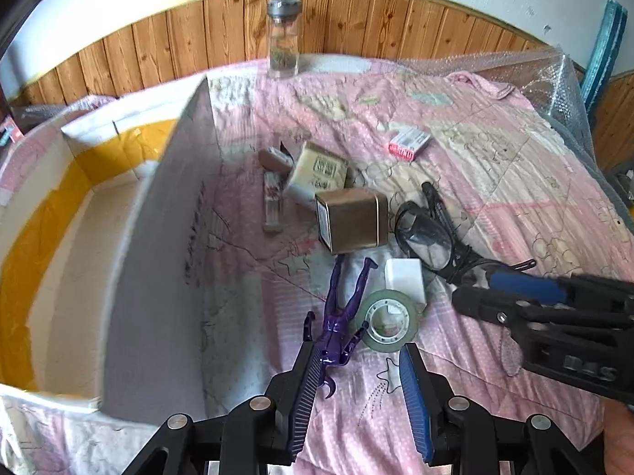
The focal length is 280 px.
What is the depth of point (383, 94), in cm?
45.0
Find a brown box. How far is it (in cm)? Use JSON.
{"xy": [352, 216], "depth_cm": 22.0}
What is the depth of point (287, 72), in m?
0.46
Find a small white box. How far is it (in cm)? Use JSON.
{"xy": [403, 274], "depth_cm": 23.3}
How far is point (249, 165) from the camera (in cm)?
30.4
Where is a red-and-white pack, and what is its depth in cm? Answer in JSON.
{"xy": [405, 146], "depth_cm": 33.7}
